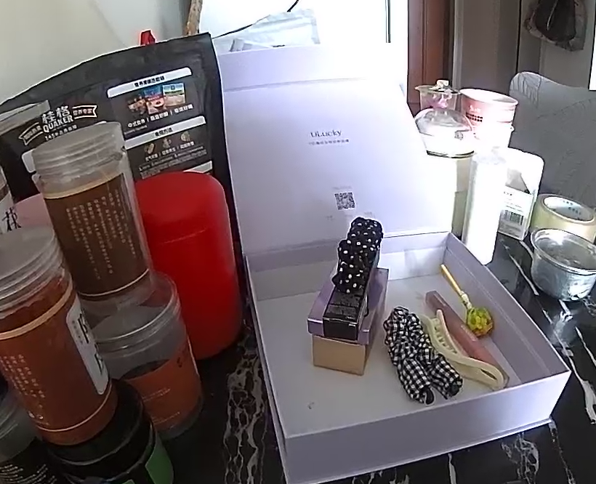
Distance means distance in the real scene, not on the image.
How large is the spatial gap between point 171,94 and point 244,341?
0.253 meters

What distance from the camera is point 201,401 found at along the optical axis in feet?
1.096

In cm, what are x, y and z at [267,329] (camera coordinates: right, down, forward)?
(-2.9, 8.2, 41.6)

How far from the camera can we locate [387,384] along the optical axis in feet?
1.142

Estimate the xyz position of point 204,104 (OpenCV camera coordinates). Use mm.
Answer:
(-92, -143, 434)

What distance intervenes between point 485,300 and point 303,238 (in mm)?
187

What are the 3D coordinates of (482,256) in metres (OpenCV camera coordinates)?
(0.222, 0.010, 0.510)

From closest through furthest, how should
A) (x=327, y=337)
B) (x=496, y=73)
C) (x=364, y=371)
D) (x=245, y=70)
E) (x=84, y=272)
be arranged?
(x=84, y=272)
(x=327, y=337)
(x=364, y=371)
(x=245, y=70)
(x=496, y=73)

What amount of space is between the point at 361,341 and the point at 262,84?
33.9 cm

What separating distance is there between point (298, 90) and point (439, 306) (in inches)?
11.78

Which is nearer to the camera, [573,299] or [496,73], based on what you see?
[573,299]

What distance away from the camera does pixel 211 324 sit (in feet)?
1.215

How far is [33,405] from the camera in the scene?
20.0cm

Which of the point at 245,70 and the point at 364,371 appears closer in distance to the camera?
the point at 364,371

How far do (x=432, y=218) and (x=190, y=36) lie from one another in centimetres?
31.3

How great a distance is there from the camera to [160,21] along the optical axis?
0.954 meters

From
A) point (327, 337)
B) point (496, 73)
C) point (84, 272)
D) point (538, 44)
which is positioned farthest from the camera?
point (496, 73)

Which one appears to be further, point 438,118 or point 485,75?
point 485,75

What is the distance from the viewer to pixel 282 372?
1.203 ft

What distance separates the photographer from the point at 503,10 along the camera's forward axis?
2.629 m

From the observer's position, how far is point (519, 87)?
0.897 m

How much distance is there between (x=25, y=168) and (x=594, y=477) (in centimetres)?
53.7

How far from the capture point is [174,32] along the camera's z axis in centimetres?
106.0
